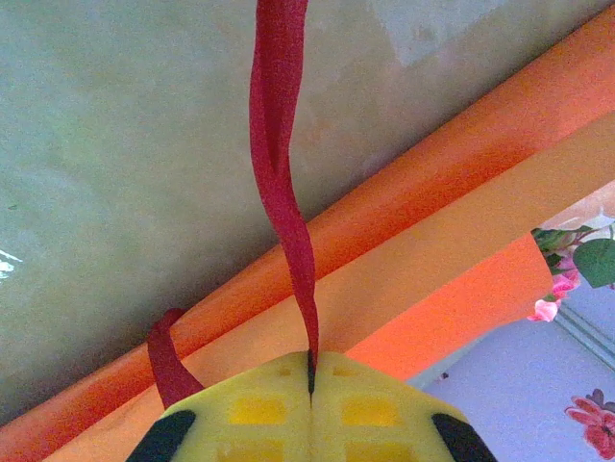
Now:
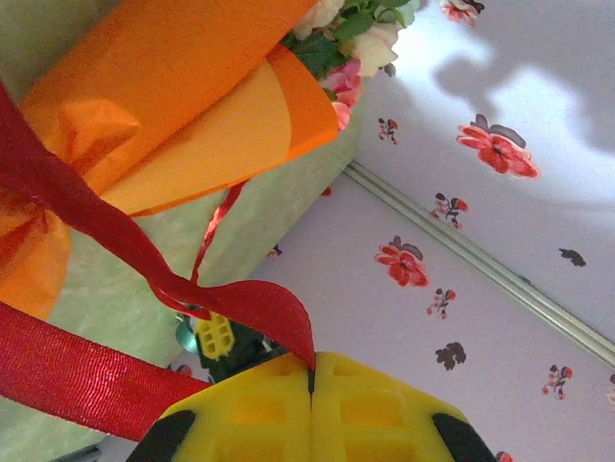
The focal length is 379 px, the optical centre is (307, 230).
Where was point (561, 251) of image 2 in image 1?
out of view
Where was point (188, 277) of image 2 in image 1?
hidden
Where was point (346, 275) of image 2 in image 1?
[525, 423]
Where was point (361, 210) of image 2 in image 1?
[549, 347]
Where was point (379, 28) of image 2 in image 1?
out of view
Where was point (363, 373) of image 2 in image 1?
on the gripper
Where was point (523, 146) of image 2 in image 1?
out of view
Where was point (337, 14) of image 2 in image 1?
out of view
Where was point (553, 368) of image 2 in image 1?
out of view
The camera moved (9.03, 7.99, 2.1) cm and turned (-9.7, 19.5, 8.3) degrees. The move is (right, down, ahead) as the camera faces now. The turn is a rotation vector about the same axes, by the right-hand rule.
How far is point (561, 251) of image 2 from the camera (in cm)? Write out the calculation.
In image 1: out of view, so can't triangulate
Estimated depth ≈ 58.6 cm
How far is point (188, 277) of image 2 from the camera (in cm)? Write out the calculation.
In image 1: hidden, so can't triangulate
Estimated depth ≈ 50.5 cm
